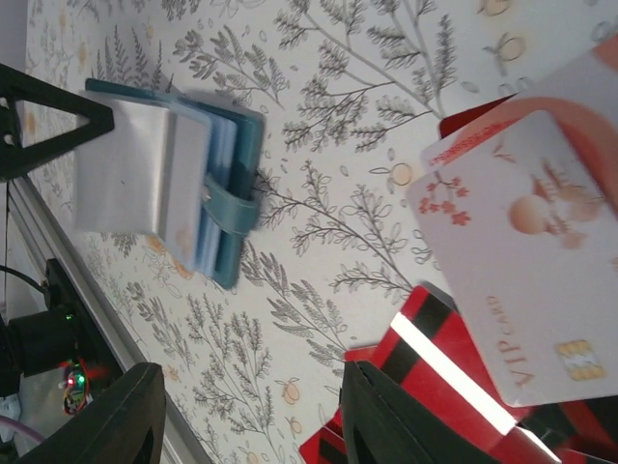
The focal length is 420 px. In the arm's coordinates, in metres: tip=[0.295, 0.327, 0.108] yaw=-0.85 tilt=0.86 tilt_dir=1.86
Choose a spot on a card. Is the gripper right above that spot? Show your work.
Card: pixel (547, 271)
Spot straight below the gripper: (441, 301)
Error right in the picture ≈ 0.034 m
Error up in the picture ≈ 0.017 m
Picture right, in the arm's axes = (cos(yaw), sin(yaw)) = (cos(-0.85), sin(-0.85)) = (0.660, -0.751)
Picture up, in the arm's axes = (-sin(yaw), cos(yaw)) = (0.751, 0.660)
Move = error right * picture right + error up * picture up = 0.034 * (0.660, -0.751) + 0.017 * (0.751, 0.660) = (0.035, -0.014) m
Goal = tip + move = (0.295, 0.327) + (0.035, -0.014) = (0.330, 0.313) m
Distance to move = sqrt(0.035^2 + (-0.014)^2) = 0.038 m
Lined up (within 0.02 m)? 0.038 >= 0.02, so no
